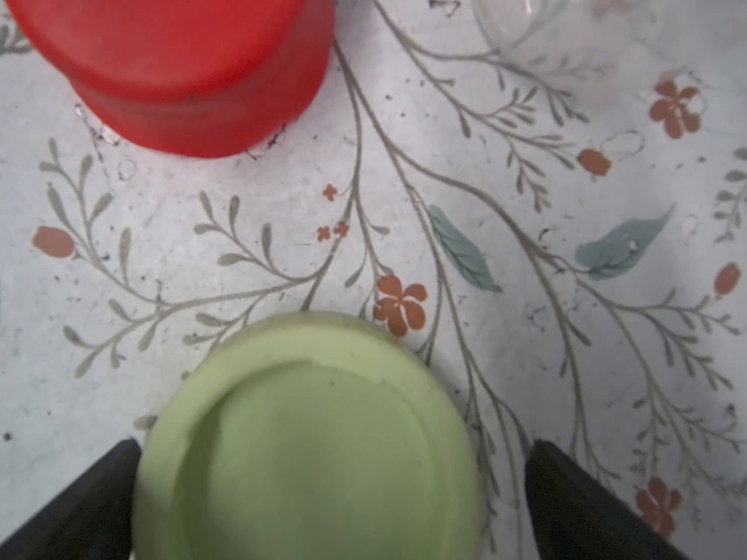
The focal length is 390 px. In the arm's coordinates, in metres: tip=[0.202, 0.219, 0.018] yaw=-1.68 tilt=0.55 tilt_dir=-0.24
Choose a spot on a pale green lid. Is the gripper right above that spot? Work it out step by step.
Pale green lid: pixel (307, 487)
Going straight down, the gripper lands at: (338, 466)
Gap right in the picture ≈ -0.008 m
Gap up in the picture ≈ -0.004 m
Picture right, in the arm's axes = (cos(yaw), sin(yaw)) = (cos(-1.68), sin(-1.68)) = (-0.109, -0.994)
Picture up, in the arm's axes = (-sin(yaw), cos(yaw)) = (0.994, -0.109)
Move = gap right × picture right + gap up × picture up = -0.008 × (-0.109, -0.994) + (-0.004) × (0.994, -0.109) = (-0.003, 0.008) m
Target = tip + move = (0.202, 0.219) + (-0.003, 0.008) = (0.199, 0.227) m
Distance to move = √((-0.003)² + 0.008²) = 0.009 m
Lined up (within 0.02 m)? 0.009 < 0.02, so yes
